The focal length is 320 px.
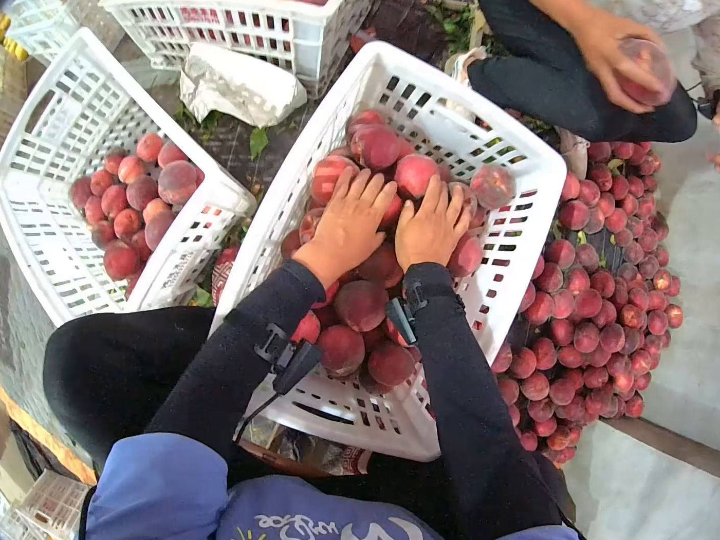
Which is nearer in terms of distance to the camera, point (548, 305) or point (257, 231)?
point (257, 231)

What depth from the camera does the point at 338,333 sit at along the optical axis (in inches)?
17.92

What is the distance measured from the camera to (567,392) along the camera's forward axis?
2.185 feet

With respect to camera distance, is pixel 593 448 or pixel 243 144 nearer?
pixel 243 144

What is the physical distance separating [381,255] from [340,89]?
24.4cm

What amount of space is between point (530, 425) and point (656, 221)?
84.8 centimetres

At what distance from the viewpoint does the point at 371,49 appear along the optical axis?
13.29 inches

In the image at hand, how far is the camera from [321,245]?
36.2 centimetres

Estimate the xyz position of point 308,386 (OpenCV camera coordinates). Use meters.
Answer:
(-0.085, 0.181, 0.469)

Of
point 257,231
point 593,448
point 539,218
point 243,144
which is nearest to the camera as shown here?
point 257,231

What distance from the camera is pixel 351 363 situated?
462 millimetres

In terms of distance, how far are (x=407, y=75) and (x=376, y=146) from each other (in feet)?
0.387

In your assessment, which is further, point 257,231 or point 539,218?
point 539,218

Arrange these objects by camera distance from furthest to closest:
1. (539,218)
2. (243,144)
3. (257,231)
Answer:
1. (243,144)
2. (539,218)
3. (257,231)

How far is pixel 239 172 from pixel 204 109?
0.528ft

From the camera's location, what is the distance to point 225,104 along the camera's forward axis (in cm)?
52.7

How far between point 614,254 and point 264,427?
114.7 centimetres

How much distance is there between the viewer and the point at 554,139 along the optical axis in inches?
28.52

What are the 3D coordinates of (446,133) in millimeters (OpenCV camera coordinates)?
(141, -233, 484)

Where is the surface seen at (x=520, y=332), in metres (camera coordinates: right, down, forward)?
(0.405, 0.162, 0.718)

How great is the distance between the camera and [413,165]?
462mm

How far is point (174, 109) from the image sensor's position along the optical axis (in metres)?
0.565

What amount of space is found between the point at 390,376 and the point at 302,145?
37.4 cm
